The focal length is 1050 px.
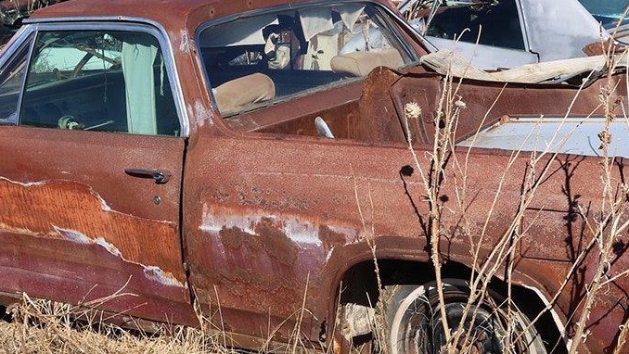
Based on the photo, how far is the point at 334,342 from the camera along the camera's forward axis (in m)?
3.66

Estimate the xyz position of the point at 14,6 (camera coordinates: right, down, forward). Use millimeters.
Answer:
(-3059, -1744, 10846)

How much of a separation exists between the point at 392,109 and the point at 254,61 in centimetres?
64

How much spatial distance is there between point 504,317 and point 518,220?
47 centimetres

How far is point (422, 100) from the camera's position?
4533mm

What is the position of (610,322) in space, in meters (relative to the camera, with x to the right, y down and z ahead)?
(0.87, 0.43, 3.09)

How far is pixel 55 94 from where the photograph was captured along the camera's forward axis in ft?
14.7

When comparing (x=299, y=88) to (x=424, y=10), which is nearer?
(x=299, y=88)

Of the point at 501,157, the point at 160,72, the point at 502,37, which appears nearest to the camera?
the point at 501,157

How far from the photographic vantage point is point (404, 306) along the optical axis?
3.64 m

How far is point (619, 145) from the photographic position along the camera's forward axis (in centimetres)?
417

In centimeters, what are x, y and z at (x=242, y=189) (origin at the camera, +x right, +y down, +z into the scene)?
(-25, 4, 367)

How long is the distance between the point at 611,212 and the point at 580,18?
405 centimetres

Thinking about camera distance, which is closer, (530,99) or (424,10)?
(530,99)

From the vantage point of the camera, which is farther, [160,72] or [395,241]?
[160,72]

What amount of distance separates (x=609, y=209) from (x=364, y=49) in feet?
6.37

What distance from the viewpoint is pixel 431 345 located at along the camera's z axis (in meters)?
3.65

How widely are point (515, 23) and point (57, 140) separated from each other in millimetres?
3892

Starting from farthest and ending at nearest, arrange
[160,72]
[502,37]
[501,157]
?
[502,37] > [160,72] > [501,157]

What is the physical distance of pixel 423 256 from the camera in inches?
132

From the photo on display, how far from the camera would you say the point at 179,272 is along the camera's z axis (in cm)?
388

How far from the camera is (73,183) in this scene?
13.3ft

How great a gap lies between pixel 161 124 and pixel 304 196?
75 centimetres
